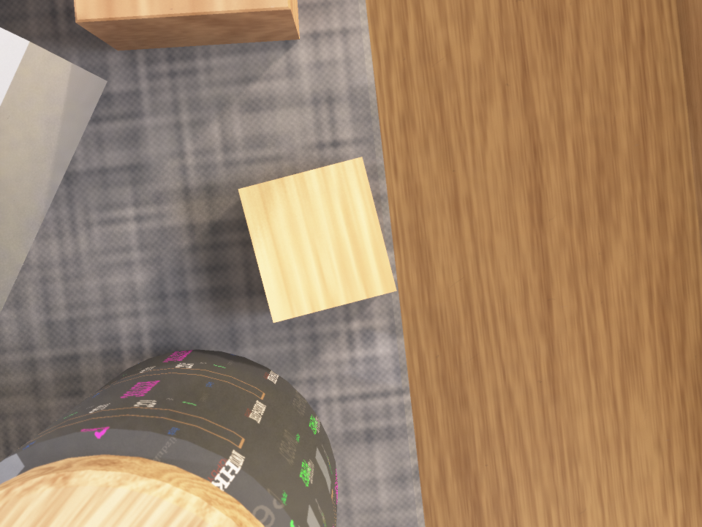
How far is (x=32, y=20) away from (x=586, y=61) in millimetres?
981

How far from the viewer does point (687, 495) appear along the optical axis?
4.075 feet

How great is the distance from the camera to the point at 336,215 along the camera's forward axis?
28.1 cm

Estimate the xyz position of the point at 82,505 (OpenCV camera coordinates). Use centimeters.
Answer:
(-4.1, 3.7, 17.8)

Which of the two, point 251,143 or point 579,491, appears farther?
point 579,491

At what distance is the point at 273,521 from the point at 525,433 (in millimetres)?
1071

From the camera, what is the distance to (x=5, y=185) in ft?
0.86

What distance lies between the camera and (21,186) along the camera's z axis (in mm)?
275

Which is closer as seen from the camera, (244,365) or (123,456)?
(123,456)

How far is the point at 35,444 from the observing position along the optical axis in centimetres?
19.8

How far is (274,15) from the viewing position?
10.47 inches

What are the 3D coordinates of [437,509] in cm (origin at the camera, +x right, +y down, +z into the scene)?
(9.3, 26.5, 124.3)

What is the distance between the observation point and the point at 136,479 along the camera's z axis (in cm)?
17.9

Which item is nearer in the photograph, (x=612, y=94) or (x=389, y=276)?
(x=389, y=276)

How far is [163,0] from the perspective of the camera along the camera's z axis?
0.26 m

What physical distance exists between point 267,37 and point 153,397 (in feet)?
0.37

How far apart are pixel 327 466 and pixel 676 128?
102.5 cm
